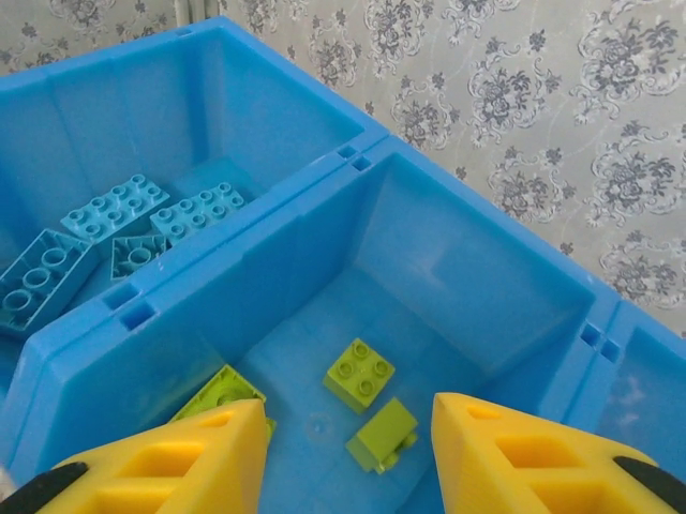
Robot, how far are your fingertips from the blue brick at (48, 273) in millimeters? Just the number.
236

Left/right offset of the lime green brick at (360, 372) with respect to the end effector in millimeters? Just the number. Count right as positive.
9

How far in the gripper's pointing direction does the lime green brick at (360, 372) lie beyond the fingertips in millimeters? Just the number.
131

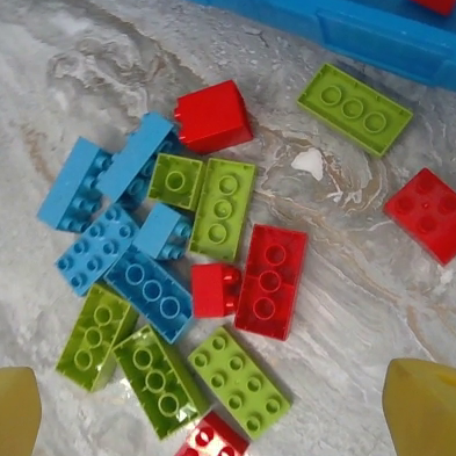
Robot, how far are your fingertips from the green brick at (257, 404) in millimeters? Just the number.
197

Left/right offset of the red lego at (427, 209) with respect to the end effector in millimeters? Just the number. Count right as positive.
123

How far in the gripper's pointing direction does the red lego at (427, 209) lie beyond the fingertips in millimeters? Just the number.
158

